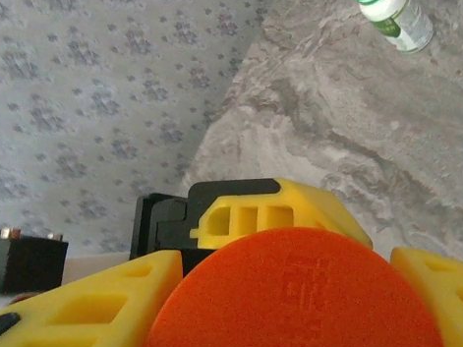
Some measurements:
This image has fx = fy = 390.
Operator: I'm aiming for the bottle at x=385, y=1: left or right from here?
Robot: right
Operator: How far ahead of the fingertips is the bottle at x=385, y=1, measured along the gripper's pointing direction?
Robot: 0.328 m
